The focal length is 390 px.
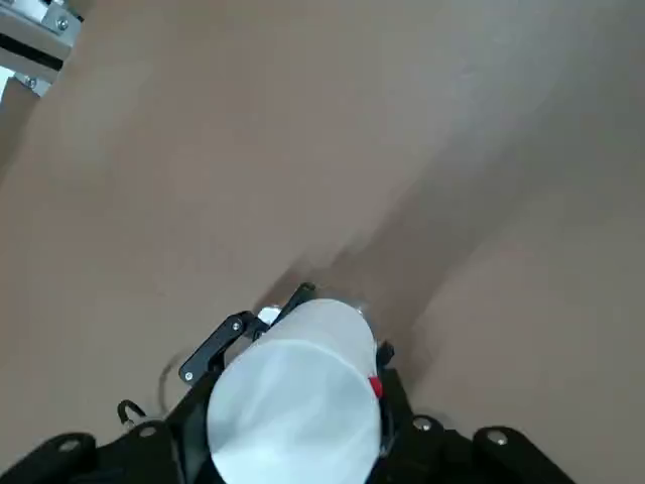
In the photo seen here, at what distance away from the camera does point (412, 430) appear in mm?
103

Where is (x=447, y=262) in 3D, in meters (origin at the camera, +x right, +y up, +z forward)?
(0.091, -0.014, 0.285)

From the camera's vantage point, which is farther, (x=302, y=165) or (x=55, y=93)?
(x=55, y=93)

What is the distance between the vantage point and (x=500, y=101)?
270mm

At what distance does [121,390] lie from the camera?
348 mm

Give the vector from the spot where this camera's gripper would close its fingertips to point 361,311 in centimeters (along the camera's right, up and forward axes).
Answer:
(3.7, 0.3, 14.4)

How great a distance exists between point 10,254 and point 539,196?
0.454m

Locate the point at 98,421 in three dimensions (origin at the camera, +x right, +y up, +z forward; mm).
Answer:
(-207, -164, 356)

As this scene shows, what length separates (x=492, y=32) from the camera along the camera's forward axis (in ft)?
0.878

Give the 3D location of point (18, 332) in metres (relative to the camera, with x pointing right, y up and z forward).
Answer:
(-0.289, -0.084, 0.366)

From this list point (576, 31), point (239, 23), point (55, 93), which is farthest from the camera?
point (55, 93)

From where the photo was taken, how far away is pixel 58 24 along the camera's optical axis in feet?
1.084

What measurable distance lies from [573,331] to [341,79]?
0.808ft

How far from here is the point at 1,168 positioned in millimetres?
357

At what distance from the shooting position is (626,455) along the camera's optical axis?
0.888ft

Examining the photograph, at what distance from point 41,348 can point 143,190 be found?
18.5 centimetres

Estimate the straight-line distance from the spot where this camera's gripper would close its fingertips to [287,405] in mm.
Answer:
35

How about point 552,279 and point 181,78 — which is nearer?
point 552,279

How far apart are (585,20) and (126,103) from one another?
0.347 meters

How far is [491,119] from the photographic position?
0.892ft

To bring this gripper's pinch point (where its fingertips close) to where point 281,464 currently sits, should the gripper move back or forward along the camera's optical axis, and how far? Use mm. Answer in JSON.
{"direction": "back", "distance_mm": 33}

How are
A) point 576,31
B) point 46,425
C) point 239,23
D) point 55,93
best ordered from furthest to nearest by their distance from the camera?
point 46,425 > point 55,93 > point 239,23 > point 576,31

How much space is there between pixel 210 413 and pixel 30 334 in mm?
341

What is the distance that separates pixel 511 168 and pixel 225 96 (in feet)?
0.731

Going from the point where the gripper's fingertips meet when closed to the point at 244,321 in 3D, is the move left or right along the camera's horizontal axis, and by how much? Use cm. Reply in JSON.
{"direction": "left", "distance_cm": 4.0}

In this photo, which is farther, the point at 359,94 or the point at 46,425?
the point at 46,425

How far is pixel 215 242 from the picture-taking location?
0.320 meters
